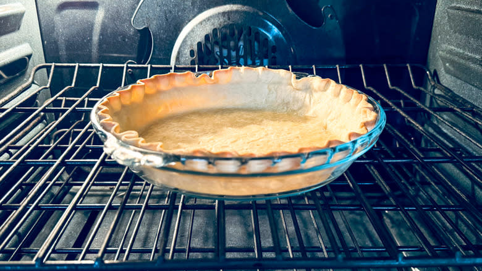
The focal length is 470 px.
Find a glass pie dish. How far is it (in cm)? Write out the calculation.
Pixel: (239, 168)
Edge pixels: (113, 158), (375, 141)
Apparent size = √((375 - 113)² + (158 - 141)²) = 263 px
Physical size ≈ 20.6 cm
Distance = focal length · physical size / apparent size = 470 · 20.6 / 263 = 36.8 cm
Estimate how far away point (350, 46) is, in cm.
64.6
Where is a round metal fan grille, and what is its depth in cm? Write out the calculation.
Pixel: (235, 47)
Edge pixels: (191, 49), (275, 46)
Apparent size = √((275 - 191)² + (49 - 46)²) = 84 px
Physical size ≈ 11.4 cm
Distance = focal length · physical size / apparent size = 470 · 11.4 / 84 = 63.8 cm
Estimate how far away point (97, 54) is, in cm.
67.4
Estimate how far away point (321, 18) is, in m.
0.642
